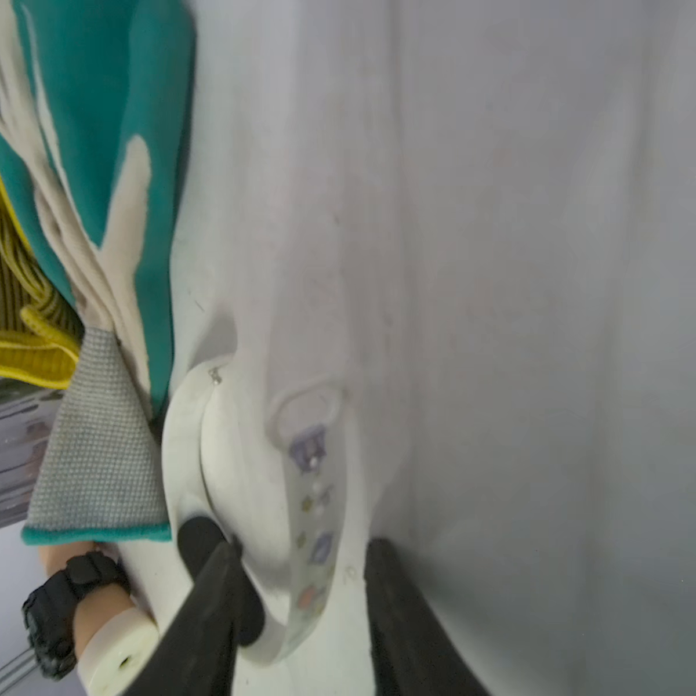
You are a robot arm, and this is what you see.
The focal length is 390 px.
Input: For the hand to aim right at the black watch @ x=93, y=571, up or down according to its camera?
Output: down
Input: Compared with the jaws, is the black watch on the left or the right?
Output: left
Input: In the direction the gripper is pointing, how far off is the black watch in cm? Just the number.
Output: 12.6
